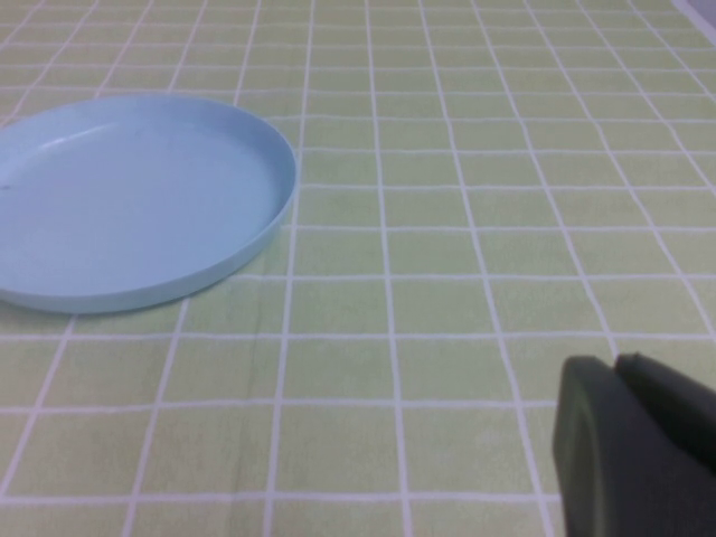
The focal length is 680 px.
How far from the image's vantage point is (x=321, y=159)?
1.450 feet

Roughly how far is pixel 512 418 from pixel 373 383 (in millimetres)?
62

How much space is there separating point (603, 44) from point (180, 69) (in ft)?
1.16

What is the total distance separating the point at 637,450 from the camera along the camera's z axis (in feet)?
0.28

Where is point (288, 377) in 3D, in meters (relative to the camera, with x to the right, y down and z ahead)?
(-0.031, 0.043, 0.305)

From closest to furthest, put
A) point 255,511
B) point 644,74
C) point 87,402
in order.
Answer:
point 255,511
point 87,402
point 644,74

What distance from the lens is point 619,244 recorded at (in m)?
0.38

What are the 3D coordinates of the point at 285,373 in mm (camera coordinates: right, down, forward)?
(-32, 41, 307)

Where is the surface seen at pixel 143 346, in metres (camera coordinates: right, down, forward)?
(-0.099, 0.029, 0.318)

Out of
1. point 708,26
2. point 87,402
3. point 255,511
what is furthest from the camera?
point 708,26

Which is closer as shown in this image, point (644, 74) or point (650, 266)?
point (650, 266)

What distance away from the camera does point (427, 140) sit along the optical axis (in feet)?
1.52

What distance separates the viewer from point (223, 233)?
0.38 metres

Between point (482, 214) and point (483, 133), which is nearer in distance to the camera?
point (482, 214)

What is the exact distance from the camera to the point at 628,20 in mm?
626

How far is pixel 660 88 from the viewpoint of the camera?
525mm

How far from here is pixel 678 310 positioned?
34.2cm

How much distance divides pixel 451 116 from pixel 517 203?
110mm

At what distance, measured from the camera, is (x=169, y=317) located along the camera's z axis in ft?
1.09

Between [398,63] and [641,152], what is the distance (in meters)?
0.20

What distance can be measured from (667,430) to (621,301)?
0.27 meters

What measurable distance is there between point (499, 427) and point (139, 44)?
452 millimetres
